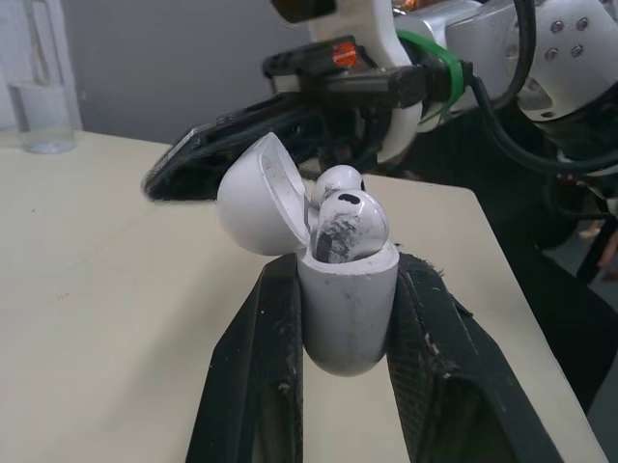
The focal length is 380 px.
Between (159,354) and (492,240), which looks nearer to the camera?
(159,354)

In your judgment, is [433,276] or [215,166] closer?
[433,276]

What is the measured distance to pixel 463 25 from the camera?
17.9cm

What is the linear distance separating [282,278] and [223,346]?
0.018m

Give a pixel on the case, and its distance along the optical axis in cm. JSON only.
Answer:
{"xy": [348, 300], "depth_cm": 6.9}

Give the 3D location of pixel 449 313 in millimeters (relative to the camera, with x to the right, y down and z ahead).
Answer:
(24, 14, 65)

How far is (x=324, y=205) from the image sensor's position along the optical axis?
0.075 meters

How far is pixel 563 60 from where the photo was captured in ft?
0.630

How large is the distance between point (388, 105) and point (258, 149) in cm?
6.7

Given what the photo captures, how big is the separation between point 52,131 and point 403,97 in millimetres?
599

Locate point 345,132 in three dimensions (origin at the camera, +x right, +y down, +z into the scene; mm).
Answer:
(14, -41, 155)

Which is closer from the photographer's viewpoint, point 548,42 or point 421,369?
point 421,369

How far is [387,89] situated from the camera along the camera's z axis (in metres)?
0.127

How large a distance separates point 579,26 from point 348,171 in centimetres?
18.0

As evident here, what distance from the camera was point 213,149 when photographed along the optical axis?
111 mm

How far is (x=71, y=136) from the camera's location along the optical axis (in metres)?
0.585

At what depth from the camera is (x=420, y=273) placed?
0.074 meters

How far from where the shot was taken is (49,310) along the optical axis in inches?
10.80
